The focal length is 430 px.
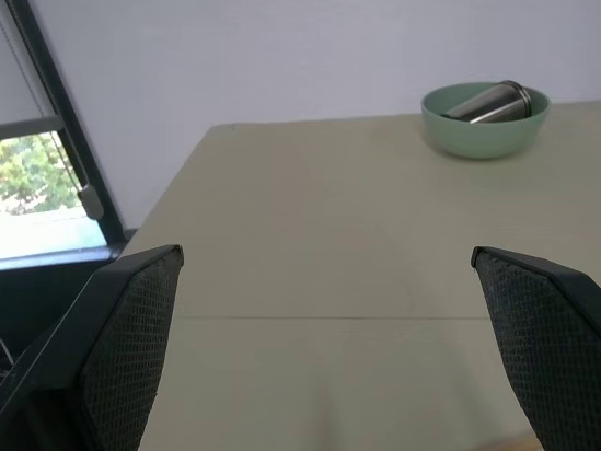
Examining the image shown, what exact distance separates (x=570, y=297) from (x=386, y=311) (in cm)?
24.0

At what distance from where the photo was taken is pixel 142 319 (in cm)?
7.7

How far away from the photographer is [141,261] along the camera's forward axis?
0.083 meters

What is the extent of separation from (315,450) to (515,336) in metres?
0.170

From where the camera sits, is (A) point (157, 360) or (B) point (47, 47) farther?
(B) point (47, 47)

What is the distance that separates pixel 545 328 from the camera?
0.251 ft

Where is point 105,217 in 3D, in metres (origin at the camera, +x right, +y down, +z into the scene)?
(-0.450, -0.019, 0.982)

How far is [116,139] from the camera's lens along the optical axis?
0.878 metres

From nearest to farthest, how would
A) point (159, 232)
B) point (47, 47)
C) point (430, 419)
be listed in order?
1. point (430, 419)
2. point (159, 232)
3. point (47, 47)

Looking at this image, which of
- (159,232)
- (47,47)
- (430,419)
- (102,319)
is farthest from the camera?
(47,47)

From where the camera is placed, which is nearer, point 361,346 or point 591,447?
point 591,447

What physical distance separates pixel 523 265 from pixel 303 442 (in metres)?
0.184

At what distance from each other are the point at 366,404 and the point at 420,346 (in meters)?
0.055

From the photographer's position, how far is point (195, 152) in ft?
1.948

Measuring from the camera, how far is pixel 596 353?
0.064 metres

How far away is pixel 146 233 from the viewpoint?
43.4cm

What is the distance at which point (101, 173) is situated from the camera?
93.4 cm

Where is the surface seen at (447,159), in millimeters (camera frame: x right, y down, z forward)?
(167, -76, 498)

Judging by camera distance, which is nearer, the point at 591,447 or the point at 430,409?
the point at 591,447

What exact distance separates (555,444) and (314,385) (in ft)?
0.643

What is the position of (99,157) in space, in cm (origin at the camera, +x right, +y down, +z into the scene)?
(-43.2, -14.7, 91.1)

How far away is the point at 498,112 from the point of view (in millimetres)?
486

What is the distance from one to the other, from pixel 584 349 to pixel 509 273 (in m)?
0.024
